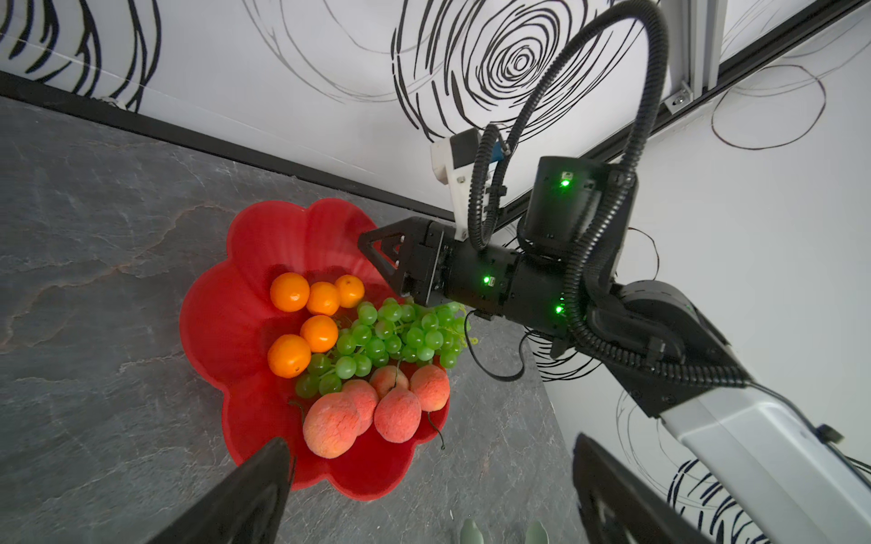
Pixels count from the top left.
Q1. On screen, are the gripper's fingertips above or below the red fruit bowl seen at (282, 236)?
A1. Below

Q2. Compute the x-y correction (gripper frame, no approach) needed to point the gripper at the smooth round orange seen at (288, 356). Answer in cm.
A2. 11.4 cm to the left, 7.7 cm down

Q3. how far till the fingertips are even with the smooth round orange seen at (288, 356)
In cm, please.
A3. 13.3 cm

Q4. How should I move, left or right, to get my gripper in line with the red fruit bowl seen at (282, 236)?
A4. Left

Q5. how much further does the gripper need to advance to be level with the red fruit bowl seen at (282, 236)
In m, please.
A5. 0.202 m

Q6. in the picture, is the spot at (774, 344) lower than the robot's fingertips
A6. No

